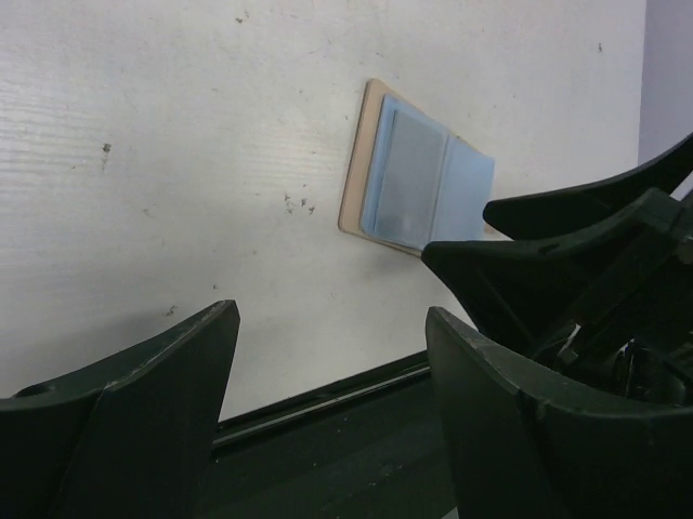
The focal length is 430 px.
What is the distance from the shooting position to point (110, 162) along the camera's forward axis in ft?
0.61

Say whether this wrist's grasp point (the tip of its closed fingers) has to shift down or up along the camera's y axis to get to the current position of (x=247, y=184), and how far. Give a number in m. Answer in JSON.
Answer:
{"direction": "up", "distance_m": 0.060}

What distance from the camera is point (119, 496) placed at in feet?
0.25

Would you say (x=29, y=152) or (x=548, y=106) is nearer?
(x=29, y=152)

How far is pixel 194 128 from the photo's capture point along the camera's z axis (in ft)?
0.69

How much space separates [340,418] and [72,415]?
0.25m

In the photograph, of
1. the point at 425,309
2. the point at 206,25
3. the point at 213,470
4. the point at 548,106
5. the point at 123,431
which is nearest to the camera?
the point at 123,431

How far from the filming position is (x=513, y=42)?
0.40 m

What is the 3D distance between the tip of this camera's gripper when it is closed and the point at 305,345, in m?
0.12

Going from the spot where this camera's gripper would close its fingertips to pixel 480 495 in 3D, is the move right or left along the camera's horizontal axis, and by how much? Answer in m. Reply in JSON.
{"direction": "right", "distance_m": 0.033}

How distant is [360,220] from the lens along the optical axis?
283 millimetres

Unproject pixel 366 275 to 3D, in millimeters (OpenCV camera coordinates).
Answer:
(15, 7, 294)

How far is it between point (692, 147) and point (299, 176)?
195 mm

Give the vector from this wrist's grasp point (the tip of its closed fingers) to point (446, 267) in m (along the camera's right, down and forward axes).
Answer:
(0.059, -0.015, 0.076)

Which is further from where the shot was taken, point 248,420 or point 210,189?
point 248,420

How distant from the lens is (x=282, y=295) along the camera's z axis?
9.88 inches

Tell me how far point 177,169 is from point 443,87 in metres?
0.23

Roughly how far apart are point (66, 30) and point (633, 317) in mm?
260

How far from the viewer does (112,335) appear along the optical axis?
193mm

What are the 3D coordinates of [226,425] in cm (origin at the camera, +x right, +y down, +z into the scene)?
(-6.5, 9.0, 23.6)

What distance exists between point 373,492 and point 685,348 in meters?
0.23

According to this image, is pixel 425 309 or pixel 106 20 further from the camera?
pixel 425 309

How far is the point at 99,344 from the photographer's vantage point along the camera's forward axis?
0.622 feet

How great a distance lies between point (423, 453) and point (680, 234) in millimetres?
277

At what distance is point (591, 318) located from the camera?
168mm

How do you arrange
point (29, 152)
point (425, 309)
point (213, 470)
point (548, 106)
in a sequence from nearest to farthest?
point (29, 152) < point (213, 470) < point (425, 309) < point (548, 106)

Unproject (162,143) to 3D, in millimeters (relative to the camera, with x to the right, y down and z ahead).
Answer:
(-86, -57, 200)
